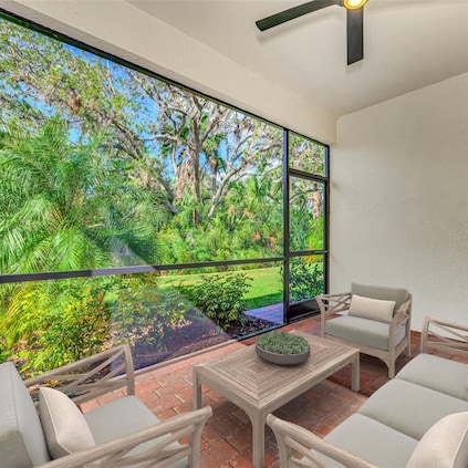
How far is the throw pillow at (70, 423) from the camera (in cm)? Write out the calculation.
Edges: (45, 387), (66, 456)
Actual size ≈ 27.9 cm
Apparent size = √((66 - 45)² + (456 - 387)²) = 72 px
Focal length ≈ 280 px
Distance = focal length · actual size / apparent size = 280 · 27.9 / 72 = 108.5 cm
